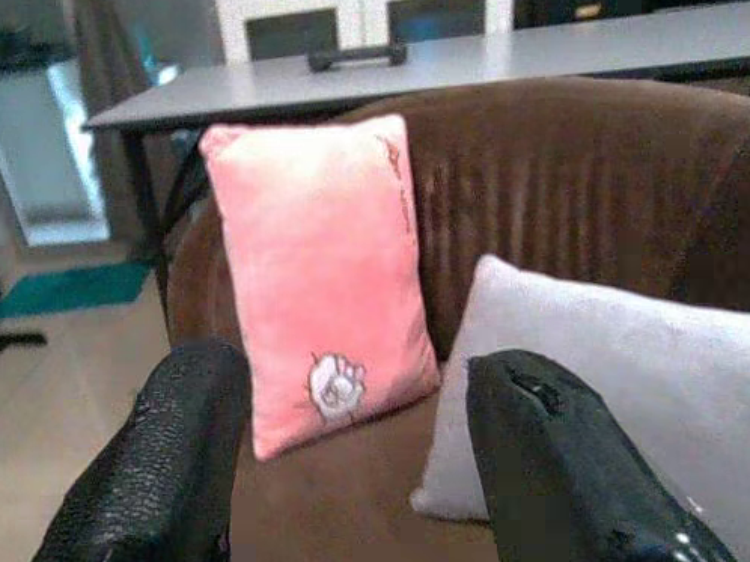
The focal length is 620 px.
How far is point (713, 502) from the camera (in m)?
0.482
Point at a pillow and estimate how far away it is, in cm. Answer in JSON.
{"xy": [315, 202], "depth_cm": 68.9}
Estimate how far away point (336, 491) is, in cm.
66.9
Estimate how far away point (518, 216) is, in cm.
80.7
